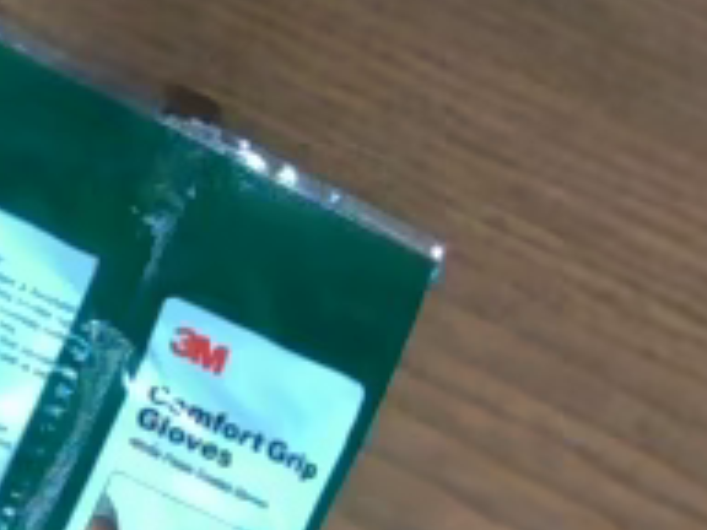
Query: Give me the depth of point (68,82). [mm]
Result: It's roughly 311 millimeters from the lens.
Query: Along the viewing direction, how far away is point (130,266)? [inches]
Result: Depth: 12.0 inches.
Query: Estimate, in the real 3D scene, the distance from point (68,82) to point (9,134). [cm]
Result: The distance is about 2.1 centimeters.
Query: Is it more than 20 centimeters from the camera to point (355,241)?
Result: Yep
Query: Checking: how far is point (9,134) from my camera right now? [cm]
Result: About 30.3 centimeters from the camera.
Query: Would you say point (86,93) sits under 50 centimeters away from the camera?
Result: Yep
